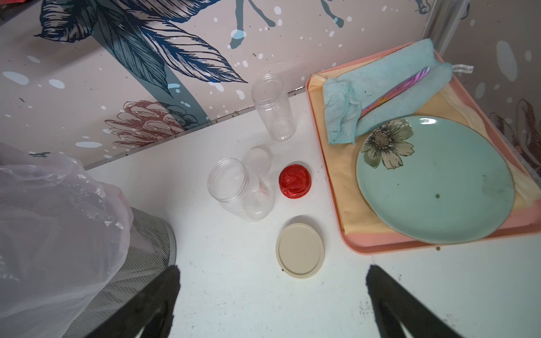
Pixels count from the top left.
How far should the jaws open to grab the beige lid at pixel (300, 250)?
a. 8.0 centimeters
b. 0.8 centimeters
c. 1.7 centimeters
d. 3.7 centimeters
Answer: a
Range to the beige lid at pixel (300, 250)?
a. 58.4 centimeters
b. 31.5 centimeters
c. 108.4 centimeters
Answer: b
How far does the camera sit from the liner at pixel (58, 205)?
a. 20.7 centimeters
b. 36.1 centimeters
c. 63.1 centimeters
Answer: a
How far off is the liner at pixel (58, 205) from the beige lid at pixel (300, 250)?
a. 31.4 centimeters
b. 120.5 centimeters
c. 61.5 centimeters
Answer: a
